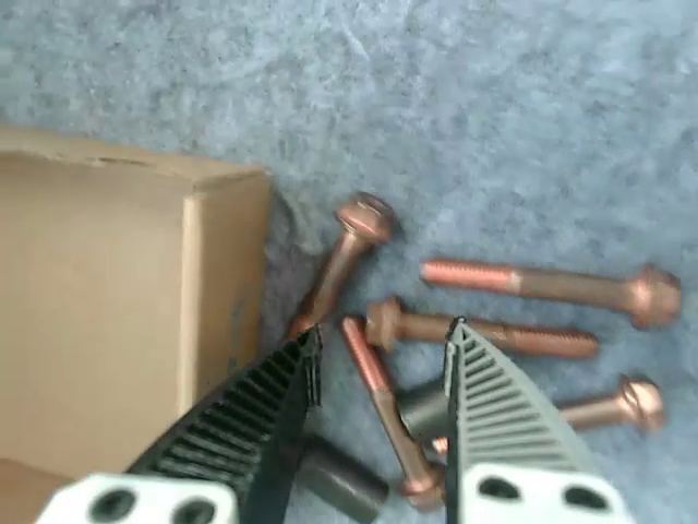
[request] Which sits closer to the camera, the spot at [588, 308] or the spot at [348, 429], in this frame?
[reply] The spot at [588, 308]
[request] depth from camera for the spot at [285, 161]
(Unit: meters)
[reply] 0.166 metres
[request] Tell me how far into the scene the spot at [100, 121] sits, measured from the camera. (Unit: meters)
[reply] 0.174 metres
